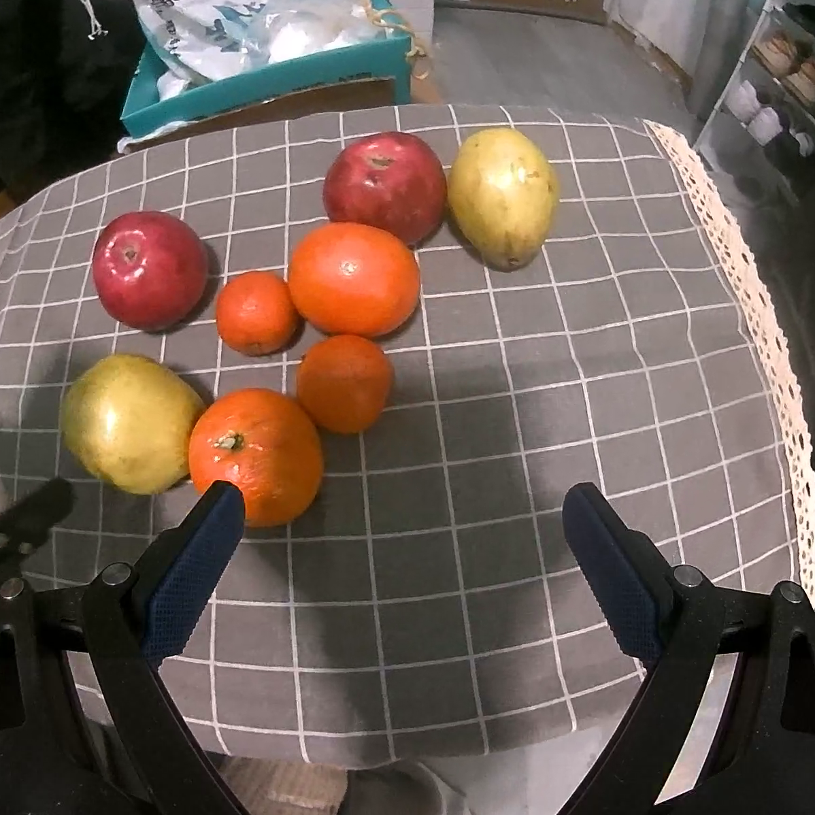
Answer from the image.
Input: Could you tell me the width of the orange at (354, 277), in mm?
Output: 63 mm
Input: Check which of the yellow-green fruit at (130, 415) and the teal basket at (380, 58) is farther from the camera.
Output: the teal basket
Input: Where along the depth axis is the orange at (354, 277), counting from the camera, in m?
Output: 0.181 m
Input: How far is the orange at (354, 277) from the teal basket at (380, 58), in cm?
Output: 36.7 cm
